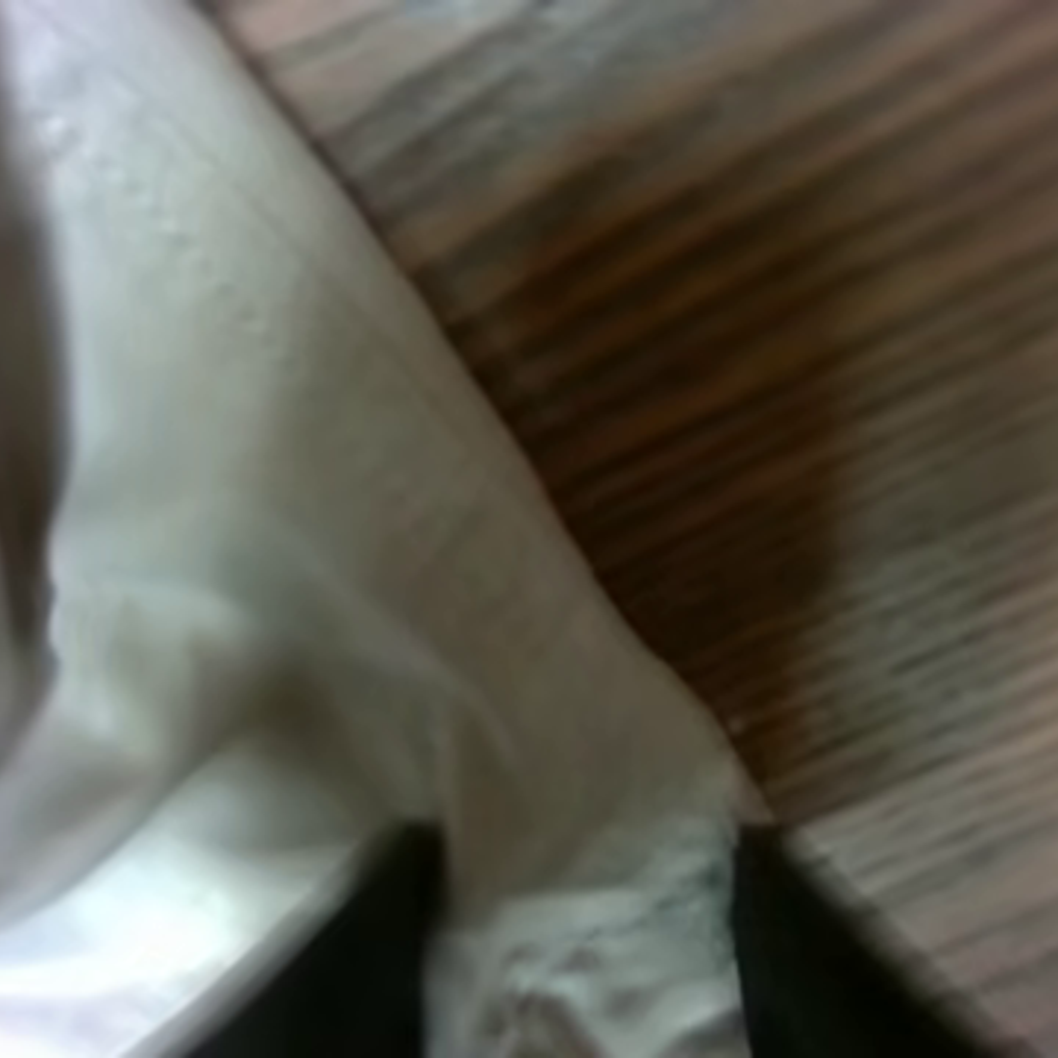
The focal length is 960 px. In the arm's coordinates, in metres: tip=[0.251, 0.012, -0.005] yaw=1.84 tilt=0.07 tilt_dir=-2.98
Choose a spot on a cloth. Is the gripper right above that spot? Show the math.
Cloth: at (133, 615)
Where the gripper would land: (582, 874)
Error right in the image ≈ -0.041 m
Error up in the image ≈ 0.027 m
Image right, in the arm's axes = (cos(yaw), sin(yaw)) = (cos(1.84), sin(1.84)) = (-0.266, 0.964)
Image up, in the arm's axes = (-sin(yaw), cos(yaw)) = (-0.964, -0.266)
Move = error right × image right + error up × image up = -0.041 × (-0.266, 0.964) + 0.027 × (-0.964, -0.266) = (-0.015, -0.047) m
Target = tip + move = (0.251, 0.012) + (-0.015, -0.047) = (0.236, -0.035) m
Distance to move = √((-0.015)² + (-0.047)²) = 0.049 m
Lined up (within 0.02 m)? 0.049 ≥ 0.02, so no
